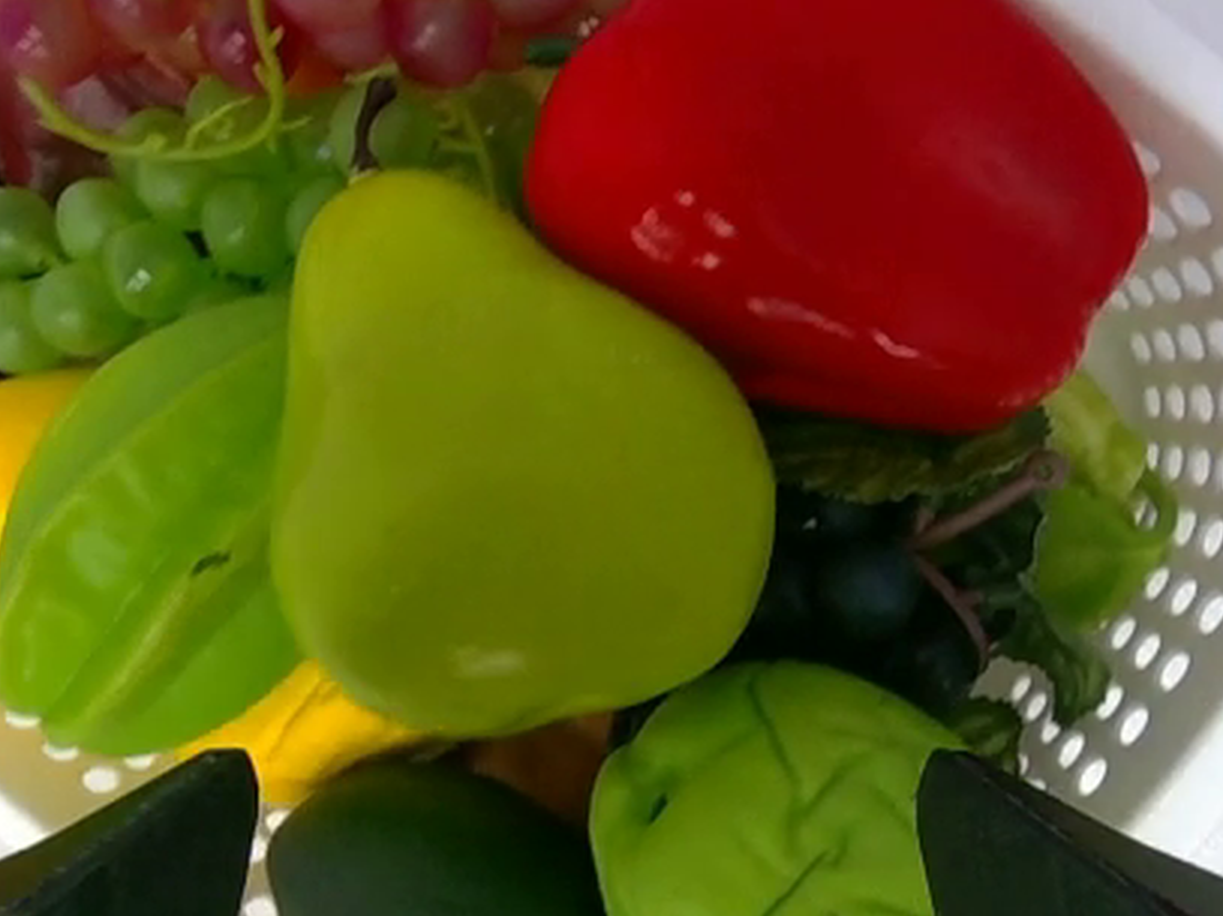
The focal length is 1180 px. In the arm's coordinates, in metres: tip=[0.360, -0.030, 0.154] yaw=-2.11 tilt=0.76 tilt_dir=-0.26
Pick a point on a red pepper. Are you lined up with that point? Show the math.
Red pepper: at (818, 151)
Where the gripper would land if lowered vertically: (636, 719)
Gap right in the picture ≈ 0.025 m
Gap up in the picture ≈ 0.083 m
Picture right, in the arm's axes = (cos(yaw), sin(yaw)) = (cos(-2.11), sin(-2.11)) = (-0.513, -0.858)
Picture up, in the arm's axes = (-sin(yaw), cos(yaw)) = (0.858, -0.513)
Move = gap right × picture right + gap up × picture up = 0.025 × (-0.513, -0.858) + 0.083 × (0.858, -0.513) = (0.058, -0.064) m
New position = tip + move = (0.360, -0.030) + (0.058, -0.064) = (0.418, -0.094) m
Length of the move = √(0.058² + (-0.064)²) = 0.086 m
Lined up (within 0.02 m)? 0.086 ≥ 0.02, so no
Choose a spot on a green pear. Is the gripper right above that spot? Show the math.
Green pear: at (527, 497)
Where the gripper would land if lowered vertically: (636, 719)
Gap right in the picture ≈ -0.010 m
Gap up in the picture ≈ 0.035 m
Picture right, in the arm's axes = (cos(yaw), sin(yaw)) = (cos(-2.11), sin(-2.11)) = (-0.513, -0.858)
Picture up, in the arm's axes = (-sin(yaw), cos(yaw)) = (0.858, -0.513)
Move = gap right × picture right + gap up × picture up = -0.010 × (-0.513, -0.858) + 0.035 × (0.858, -0.513) = (0.035, -0.009) m
New position = tip + move = (0.360, -0.030) + (0.035, -0.009) = (0.395, -0.039) m
Length of the move = √(0.035² + (-0.009)²) = 0.036 m
Lined up (within 0.02 m)? 0.036 ≥ 0.02, so no
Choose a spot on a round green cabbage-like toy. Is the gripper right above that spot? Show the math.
Round green cabbage-like toy: at (752, 821)
Where the gripper would land if lowered vertically: (636, 719)
Gap right in the picture ≈ 0.018 m
Gap up in the picture ≈ -0.016 m
Picture right, in the arm's axes = (cos(yaw), sin(yaw)) = (cos(-2.11), sin(-2.11)) = (-0.513, -0.858)
Picture up, in the arm's axes = (-sin(yaw), cos(yaw)) = (0.858, -0.513)
Move = gap right × picture right + gap up × picture up = 0.018 × (-0.513, -0.858) + (-0.016) × (0.858, -0.513) = (-0.023, -0.007) m
New position = tip + move = (0.360, -0.030) + (-0.023, -0.007) = (0.337, -0.037) m
Length of the move = √((-0.023)² + (-0.007)²) = 0.024 m
Lined up (within 0.02 m)? 0.024 ≥ 0.02, so no
